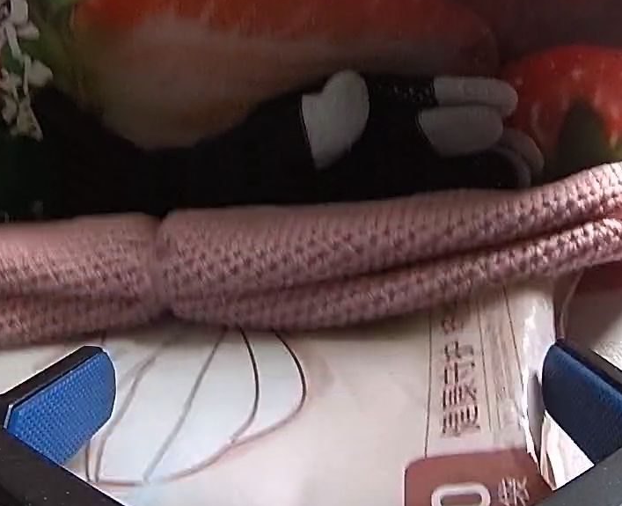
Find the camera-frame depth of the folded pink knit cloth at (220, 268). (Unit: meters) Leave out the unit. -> 0.186
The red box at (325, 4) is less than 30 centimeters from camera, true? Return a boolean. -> True
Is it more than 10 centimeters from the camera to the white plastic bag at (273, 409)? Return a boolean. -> True
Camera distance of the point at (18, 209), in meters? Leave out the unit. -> 0.244
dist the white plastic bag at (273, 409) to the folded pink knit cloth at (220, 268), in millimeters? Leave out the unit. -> 44
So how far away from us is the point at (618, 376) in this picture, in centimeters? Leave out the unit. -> 10.5
